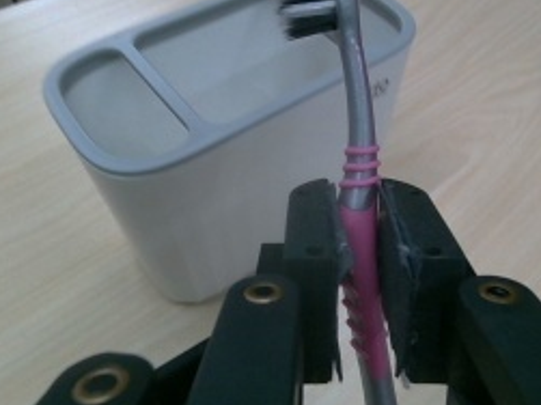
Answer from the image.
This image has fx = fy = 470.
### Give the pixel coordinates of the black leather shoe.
No black leather shoe in view, so I can't say.

### Tell me if the grey holder at (210, 136) is beyond 10cm from the camera. True or false?
True.

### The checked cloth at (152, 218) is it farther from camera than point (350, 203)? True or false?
No checked cloth in view, so I can't say.

